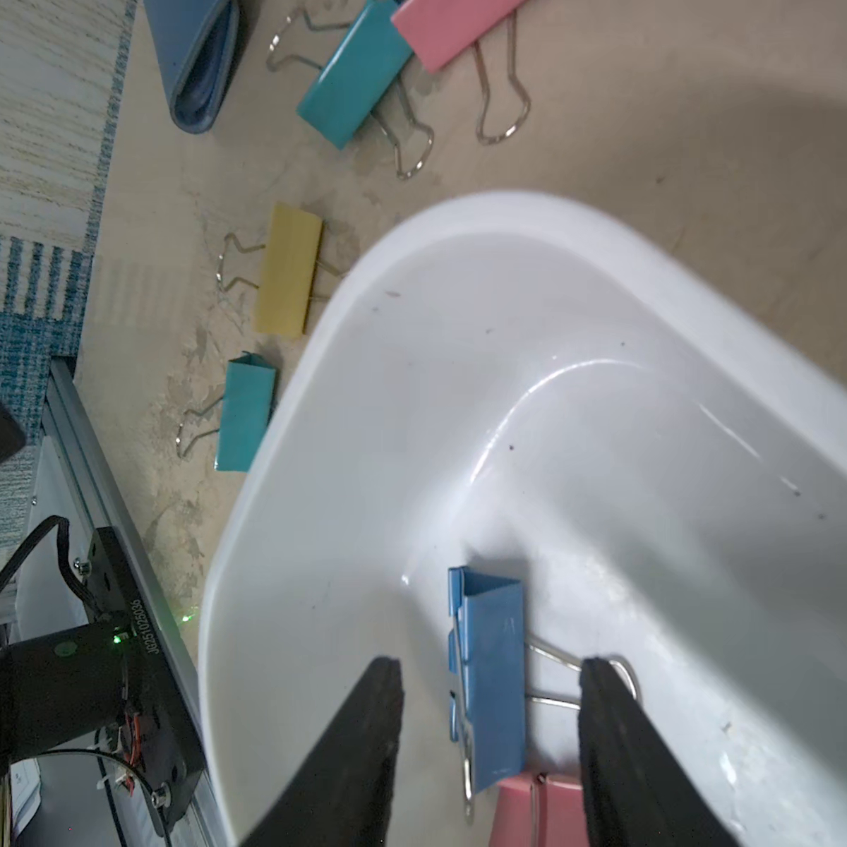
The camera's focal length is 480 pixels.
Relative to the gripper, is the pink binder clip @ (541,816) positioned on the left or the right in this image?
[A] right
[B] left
A
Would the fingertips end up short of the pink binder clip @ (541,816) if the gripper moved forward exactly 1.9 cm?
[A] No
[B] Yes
A
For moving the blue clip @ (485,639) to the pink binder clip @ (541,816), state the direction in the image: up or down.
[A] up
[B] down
B
